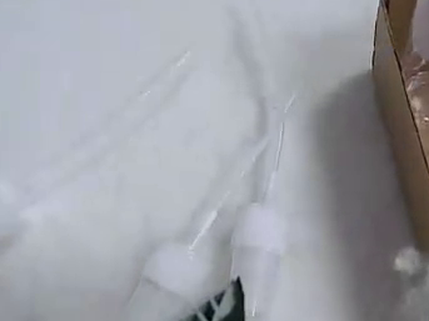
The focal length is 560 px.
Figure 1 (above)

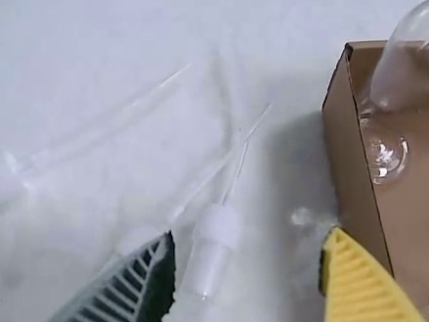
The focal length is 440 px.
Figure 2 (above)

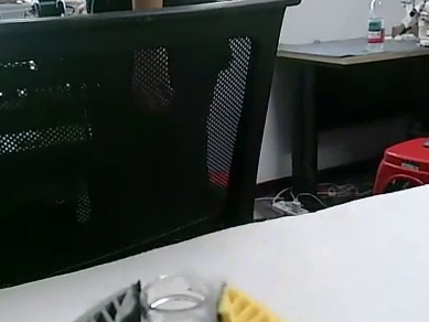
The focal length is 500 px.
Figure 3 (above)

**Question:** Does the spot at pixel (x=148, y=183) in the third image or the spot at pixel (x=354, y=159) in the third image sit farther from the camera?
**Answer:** The spot at pixel (x=354, y=159) in the third image.

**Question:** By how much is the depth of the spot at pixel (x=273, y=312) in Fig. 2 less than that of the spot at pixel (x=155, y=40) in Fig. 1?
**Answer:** 8.1 centimetres.

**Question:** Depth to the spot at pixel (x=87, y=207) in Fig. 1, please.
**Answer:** 24.2 centimetres.

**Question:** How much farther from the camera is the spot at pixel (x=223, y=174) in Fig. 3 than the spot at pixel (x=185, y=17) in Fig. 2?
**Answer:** 38.1 centimetres.

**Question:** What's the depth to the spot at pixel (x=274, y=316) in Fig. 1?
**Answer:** 20.9 centimetres.

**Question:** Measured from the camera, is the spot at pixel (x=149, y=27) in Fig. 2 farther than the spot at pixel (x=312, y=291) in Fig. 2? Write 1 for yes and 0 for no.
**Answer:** 1

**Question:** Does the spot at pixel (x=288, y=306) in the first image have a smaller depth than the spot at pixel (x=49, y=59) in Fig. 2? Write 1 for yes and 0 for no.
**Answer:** 1

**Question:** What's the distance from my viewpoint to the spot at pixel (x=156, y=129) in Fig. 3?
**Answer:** 58.2 centimetres.

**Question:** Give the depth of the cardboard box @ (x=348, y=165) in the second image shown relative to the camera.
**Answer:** 19.8 centimetres.

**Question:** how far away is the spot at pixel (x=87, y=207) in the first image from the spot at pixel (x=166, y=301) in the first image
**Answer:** 5.4 centimetres.

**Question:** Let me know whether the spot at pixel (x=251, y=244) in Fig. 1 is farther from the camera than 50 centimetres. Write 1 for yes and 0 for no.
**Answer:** 0

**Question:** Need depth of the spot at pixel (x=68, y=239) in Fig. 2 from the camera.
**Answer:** 20.3 centimetres.

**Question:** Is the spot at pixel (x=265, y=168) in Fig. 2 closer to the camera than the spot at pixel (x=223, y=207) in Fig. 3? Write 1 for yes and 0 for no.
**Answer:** 1

